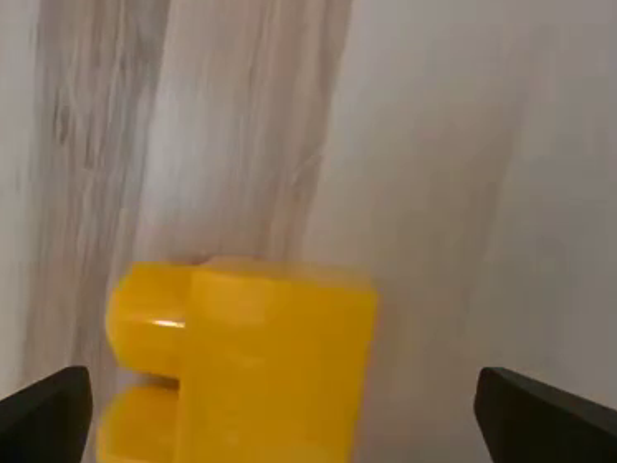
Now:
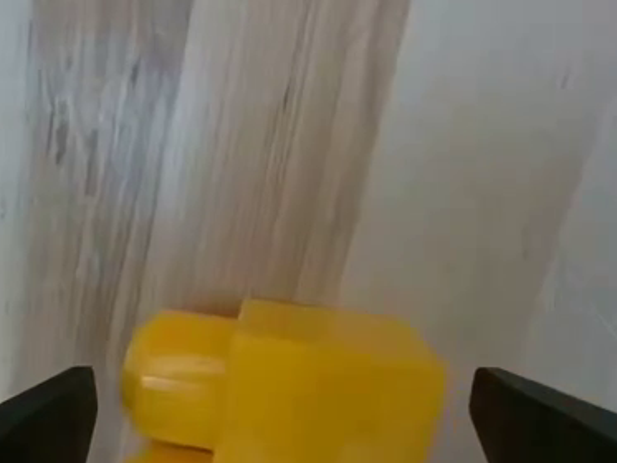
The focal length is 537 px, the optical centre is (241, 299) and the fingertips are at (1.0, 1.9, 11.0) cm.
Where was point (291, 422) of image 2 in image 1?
[244, 351]
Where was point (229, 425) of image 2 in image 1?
[193, 357]
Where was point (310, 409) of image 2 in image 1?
[259, 338]
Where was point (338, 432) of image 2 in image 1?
[285, 358]
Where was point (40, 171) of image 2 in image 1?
[47, 149]
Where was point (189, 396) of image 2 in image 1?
[160, 333]
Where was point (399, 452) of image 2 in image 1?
[339, 375]
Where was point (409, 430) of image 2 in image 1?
[346, 355]
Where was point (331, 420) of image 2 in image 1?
[279, 348]
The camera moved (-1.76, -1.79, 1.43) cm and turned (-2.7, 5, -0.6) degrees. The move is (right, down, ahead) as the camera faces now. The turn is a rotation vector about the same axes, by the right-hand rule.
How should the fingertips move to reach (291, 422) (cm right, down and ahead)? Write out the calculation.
In image 1: (244, 351)
Lens distortion: small
With the camera's turn undone = (244, 351) rotated by (2.7, -5, 0.6) degrees = (197, 325)
Parallax in y = 325 − 422 = -97 px
Pixels from centre = 325 − 299 = 26 px
Depth = (focal length × move down − pixels from centre × move ahead) / parallax = (537 × (-1.79) − 26 × 1.43) / (-97) = (-961.23 − 37.18) / (-97) = -998.41 / (-97) = 10.3 cm
Right of the camera = (x − centre x) × depth / focal length = (291 − 241) × 10.3 / 537 = 1.0 cm
Down from the camera = (y − centre y) × depth / focal length = (422 − 299) × 10.3 / 537 = 2.4 cm
Offset = (right, down, depth) − fingertips = (1.0, 2.4, 10.3) − (1.0, 1.9, 11.0) = (0.0, 0.5, -0.7) cm
Between the fingers? yes
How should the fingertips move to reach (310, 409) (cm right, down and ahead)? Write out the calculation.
In image 1: (259, 338)
Lens distortion: small
With the camera's turn undone = (259, 338) rotated by (2.7, -5, 0.6) degrees = (212, 313)
Parallax in x = 212 − 310 = -98 px
Pixels from centre = 212 − 241 = -29 px
Depth = (focal length × move right − pixels from centre × move ahead) / parallax = (537 × (-1.76) − (-29) × 1.43) / (-98) = (-945.12 − (-41.47)) / (-98) = -903.65 / (-98) = 9.2 cm
Right of the camera = (x − centre x) × depth / focal length = (310 − 241) × 9.2 / 537 = 1.2 cm
Down from the camera = (y − centre y) × depth / focal length = (409 − 299) × 9.2 / 537 = 1.9 cm
Offset = (right, down, depth) − fingertips = (1.2, 1.9, 9.2) − (1.0, 1.9, 11.0) = (0.2, 0.0, -1.8) cm
Between the fingers? yes
